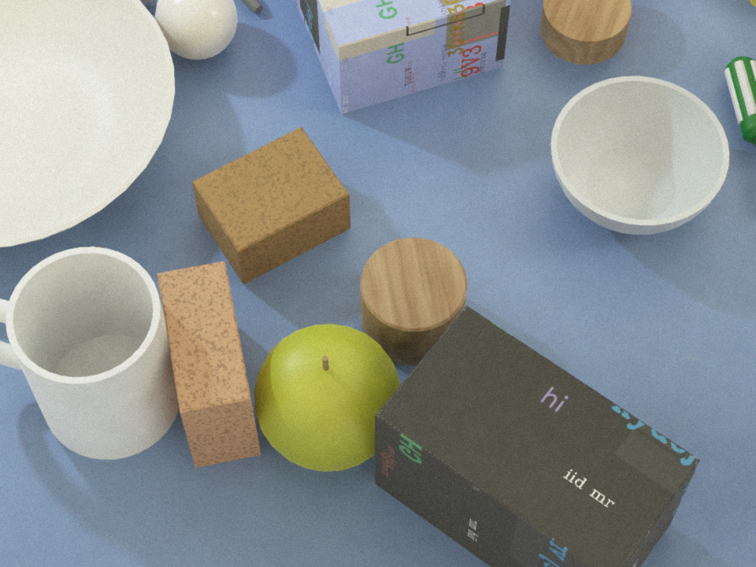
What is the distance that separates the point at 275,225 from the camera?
0.759 m

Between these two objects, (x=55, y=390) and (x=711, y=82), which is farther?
(x=711, y=82)

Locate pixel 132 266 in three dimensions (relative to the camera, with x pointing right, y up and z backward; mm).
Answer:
(-106, 7, -691)

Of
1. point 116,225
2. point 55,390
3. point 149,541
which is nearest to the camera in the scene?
point 55,390

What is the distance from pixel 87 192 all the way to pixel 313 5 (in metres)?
0.149

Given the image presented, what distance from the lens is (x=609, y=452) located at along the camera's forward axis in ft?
2.147

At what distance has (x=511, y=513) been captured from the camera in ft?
2.112

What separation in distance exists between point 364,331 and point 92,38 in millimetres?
221

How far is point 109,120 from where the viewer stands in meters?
0.822

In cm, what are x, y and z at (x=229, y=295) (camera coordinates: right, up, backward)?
(-6.6, -0.5, -70.6)

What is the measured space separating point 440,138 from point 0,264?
0.759ft

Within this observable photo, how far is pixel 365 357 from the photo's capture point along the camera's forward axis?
70.0 cm

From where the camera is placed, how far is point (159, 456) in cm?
73.9

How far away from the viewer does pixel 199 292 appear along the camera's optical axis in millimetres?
707

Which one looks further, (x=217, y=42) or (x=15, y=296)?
(x=217, y=42)

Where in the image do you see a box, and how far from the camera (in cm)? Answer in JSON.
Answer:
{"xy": [524, 457], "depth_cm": 65.4}

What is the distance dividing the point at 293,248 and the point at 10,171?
0.153 meters

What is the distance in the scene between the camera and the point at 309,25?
0.841 metres
